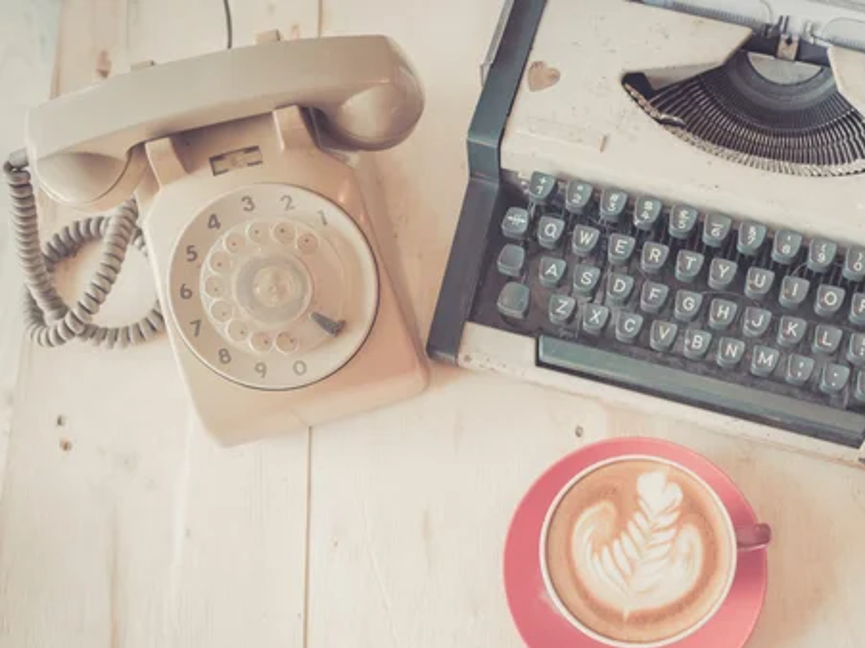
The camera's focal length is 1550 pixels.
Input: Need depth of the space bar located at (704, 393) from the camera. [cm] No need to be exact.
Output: 85
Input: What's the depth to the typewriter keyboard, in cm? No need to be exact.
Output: 83
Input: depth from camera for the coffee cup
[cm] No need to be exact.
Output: 78
